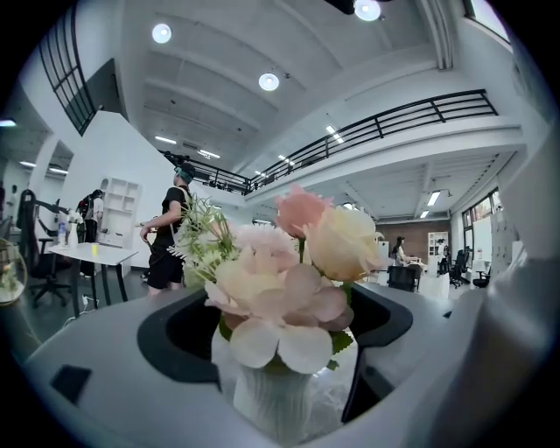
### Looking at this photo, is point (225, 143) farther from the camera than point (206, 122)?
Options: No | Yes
Yes

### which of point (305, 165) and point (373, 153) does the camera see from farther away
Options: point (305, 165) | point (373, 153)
point (305, 165)

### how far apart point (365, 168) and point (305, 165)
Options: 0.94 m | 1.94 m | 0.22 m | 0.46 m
1.94 m

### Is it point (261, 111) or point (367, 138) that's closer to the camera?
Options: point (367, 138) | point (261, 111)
point (367, 138)

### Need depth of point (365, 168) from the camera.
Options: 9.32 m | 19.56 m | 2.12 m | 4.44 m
2.12 m

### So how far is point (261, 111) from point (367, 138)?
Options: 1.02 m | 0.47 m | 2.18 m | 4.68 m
4.68 m

